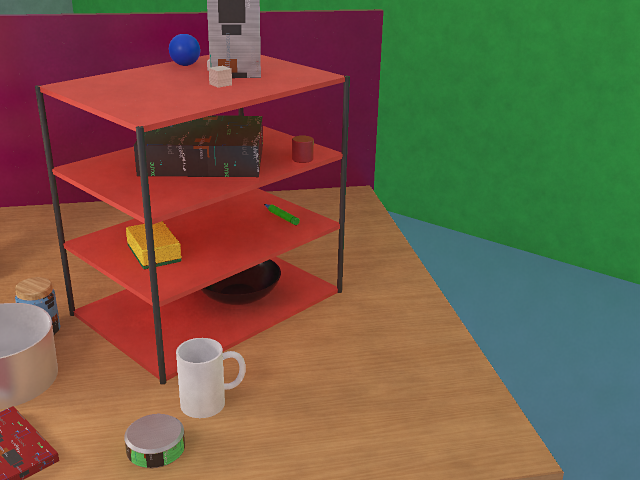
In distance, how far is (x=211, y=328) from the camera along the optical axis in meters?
1.37

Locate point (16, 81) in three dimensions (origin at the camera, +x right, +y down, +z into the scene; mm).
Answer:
(-706, -369, 1738)

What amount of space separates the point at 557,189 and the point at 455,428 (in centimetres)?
210.6

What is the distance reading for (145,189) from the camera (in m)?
1.08

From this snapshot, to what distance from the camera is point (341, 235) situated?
145.7 cm

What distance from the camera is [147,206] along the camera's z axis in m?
1.09

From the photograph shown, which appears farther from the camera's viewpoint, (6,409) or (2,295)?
(2,295)

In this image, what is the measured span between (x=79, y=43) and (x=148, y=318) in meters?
0.72

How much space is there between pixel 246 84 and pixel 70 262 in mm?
624

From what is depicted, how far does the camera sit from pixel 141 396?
1.21m

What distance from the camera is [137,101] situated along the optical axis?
1.16m

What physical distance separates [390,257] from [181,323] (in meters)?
0.51

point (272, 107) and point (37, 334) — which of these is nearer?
point (37, 334)

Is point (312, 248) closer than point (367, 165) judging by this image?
Yes

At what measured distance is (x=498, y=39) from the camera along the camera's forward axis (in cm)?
297.4

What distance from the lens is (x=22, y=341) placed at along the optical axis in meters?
1.31

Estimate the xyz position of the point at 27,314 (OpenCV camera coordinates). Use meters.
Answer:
(-0.502, 0.128, 1.281)
